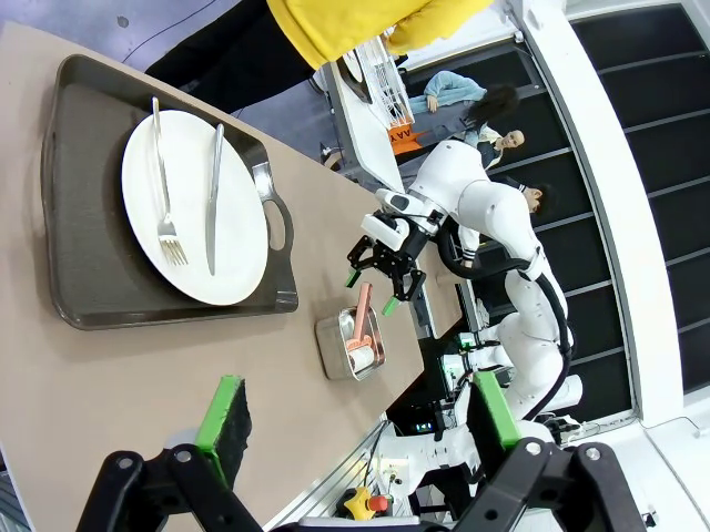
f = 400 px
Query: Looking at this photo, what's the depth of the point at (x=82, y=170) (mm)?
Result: Approximately 328 mm.
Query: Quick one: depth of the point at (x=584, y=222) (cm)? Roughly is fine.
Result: It's roughly 390 cm from the lens.
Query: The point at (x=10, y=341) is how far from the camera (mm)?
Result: It's roughly 227 mm from the lens.
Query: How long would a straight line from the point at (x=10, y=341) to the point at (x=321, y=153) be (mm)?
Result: They're about 3264 mm apart.
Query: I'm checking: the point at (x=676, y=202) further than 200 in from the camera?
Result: nope
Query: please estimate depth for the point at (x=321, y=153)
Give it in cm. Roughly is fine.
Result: 331 cm, roughly.
